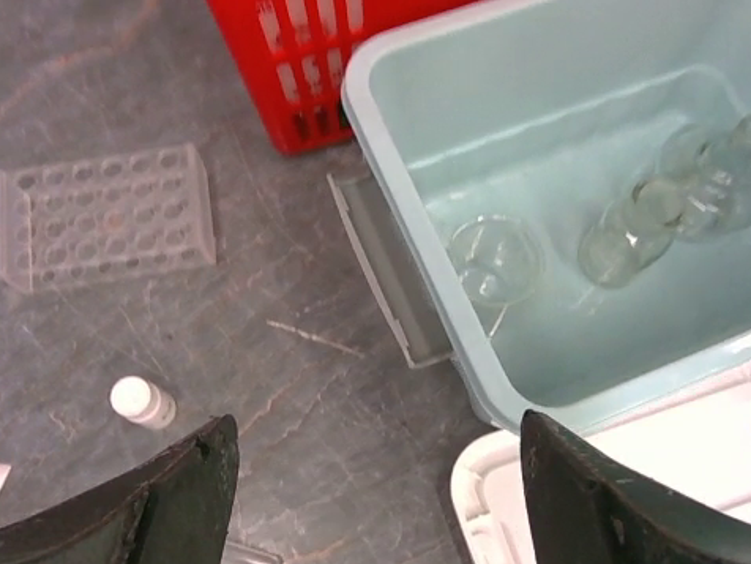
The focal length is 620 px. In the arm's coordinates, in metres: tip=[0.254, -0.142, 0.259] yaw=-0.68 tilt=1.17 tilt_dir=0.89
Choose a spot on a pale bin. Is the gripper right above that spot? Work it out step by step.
Pale bin: pixel (537, 81)
Spot straight below the gripper: (378, 505)
Gap right in the picture ≈ 0.095 m
Gap up in the picture ≈ 0.242 m
Picture right, in the arm's axes = (cos(yaw), sin(yaw)) = (cos(-0.68), sin(-0.68)) = (0.778, -0.629)
Picture up, in the arm's axes = (-sin(yaw), cos(yaw)) = (0.629, 0.778)
Move = gap right · picture right + gap up · picture up = 0.095 · (0.778, -0.629) + 0.242 · (0.629, 0.778) = (0.226, 0.129) m
New position = tip + move = (0.254, -0.142) + (0.226, 0.129) = (0.480, -0.013) m
Distance to move = √(0.226² + 0.129²) = 0.260 m
Lined up (within 0.02 m)? 0.260 ≥ 0.02, so no
